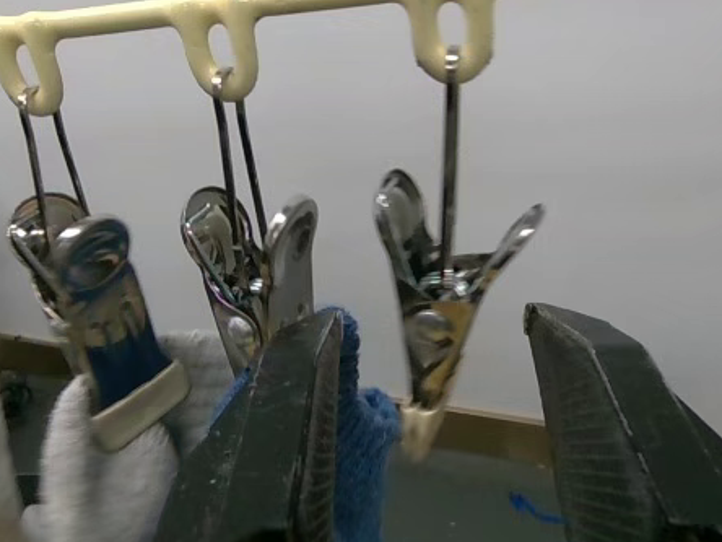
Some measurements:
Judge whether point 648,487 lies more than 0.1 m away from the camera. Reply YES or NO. NO.
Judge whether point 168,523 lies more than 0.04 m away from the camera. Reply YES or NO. YES.
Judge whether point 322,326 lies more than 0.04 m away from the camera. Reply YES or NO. YES.
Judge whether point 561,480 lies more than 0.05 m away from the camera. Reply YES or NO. YES.
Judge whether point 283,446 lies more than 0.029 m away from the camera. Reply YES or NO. YES.
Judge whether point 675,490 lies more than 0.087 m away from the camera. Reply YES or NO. NO.
